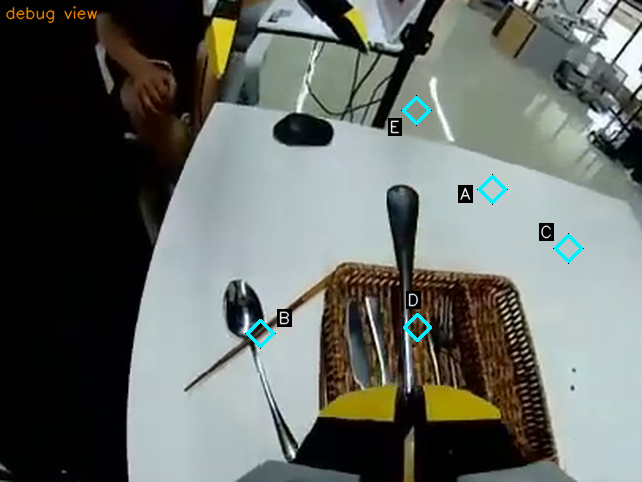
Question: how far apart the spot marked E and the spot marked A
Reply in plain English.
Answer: Straight line: 79.5 inches.

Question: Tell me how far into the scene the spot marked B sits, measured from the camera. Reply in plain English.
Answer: It's roughly 14.2 inches from the lens.

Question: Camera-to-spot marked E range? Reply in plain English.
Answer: Estimated at 92.6 inches.

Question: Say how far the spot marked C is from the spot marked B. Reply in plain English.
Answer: 23.4 inches or so.

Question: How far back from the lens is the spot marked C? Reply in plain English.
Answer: Depth: 21.2 inches.

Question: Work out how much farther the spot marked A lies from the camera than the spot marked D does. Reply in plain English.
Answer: The spot marked A sits 7.5 inches further back.

